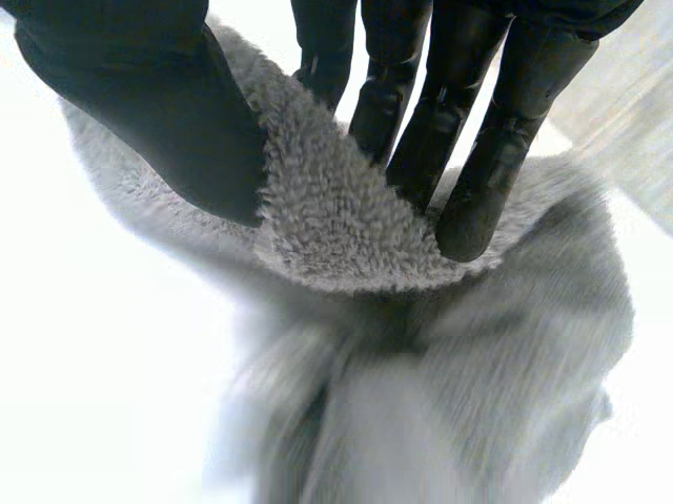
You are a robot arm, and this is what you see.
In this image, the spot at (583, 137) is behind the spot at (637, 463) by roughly 34.5 cm.
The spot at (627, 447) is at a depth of 29.2 cm.
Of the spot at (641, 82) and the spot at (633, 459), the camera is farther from the spot at (641, 82).
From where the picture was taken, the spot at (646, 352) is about 39.1 cm away.
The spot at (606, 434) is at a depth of 29.2 cm.
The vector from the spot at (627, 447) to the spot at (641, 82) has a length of 51.1 cm.
